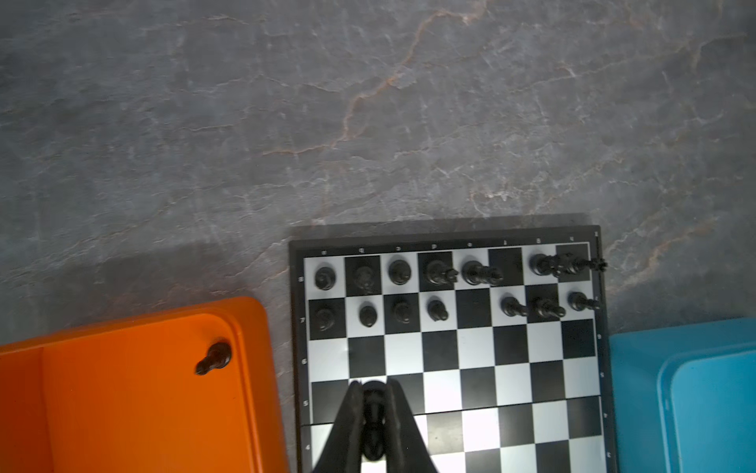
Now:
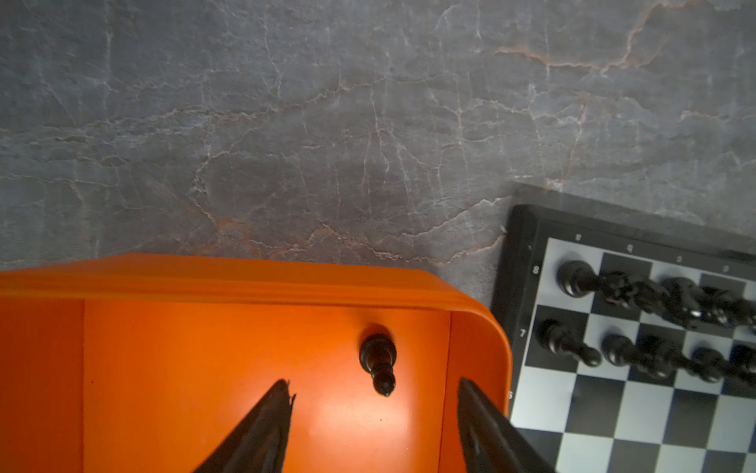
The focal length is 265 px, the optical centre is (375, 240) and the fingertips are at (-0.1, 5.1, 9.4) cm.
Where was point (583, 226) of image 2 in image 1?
[323, 246]
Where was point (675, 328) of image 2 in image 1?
[409, 292]
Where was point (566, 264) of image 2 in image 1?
[318, 270]
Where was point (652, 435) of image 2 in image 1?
[414, 367]
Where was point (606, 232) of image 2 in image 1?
[343, 245]
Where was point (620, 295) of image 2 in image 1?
[362, 281]
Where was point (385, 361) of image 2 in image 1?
[203, 356]
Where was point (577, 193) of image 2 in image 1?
[336, 222]
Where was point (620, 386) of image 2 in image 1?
[381, 339]
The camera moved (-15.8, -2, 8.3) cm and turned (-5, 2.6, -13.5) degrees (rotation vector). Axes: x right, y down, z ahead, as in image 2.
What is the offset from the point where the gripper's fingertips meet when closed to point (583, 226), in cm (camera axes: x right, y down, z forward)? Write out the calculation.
In image 1: (323, 246)
Lens distortion: small
With the camera's turn undone = (323, 246) rotated by (5, -2.6, 13.5) degrees = (313, 209)
Shift in x = 313 - 583 = -270 px
Pixels from centre = 313 - 375 = -62 px
Depth = (focal length · move right - pixels from centre · move ahead) / shift = (265 · (-15.8) - (-62) · 8.3) / (-270) = (-4187 - (-514.6)) / (-270) = -3672.4 / (-270) = 13.6 cm
Right of the camera = (x - centre x) · depth / focal length = (583 - 375) · 13.6 / 265 = 10.7 cm
Down from the camera = (y - centre y) · depth / focal length = (226 - 240) · 13.6 / 265 = -0.7 cm
From the fingertips = (right, down, depth) - fingertips = (10.7, -0.7, 13.6) - (-0.1, 5.1, 9.4) = (10.8, -5.8, 4.2) cm
Would closing now pinch that exact spot? no
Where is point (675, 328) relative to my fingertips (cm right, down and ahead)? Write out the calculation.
In image 1: (409, 292)
Lens distortion: small
With the camera's turn undone = (409, 292) rotated by (5, -2.6, 13.5) degrees = (386, 273)
Shift in x = 386 - 675 = -289 px
Pixels from centre = 386 - 375 = 11 px
Depth = (focal length · move right - pixels from centre · move ahead) / shift = (265 · (-15.8) - 11 · 8.3) / (-289) = (-4187 - 91.3) / (-289) = -4278.3 / (-289) = 14.8 cm
Right of the camera ≈ 16.8 cm
Down from the camera ≈ 4.6 cm
From the fingertips = (right, down, depth) - fingertips = (16.8, 4.6, 14.8) - (-0.1, 5.1, 9.4) = (16.9, -0.5, 5.4) cm
Would closing now pinch that exact spot? no
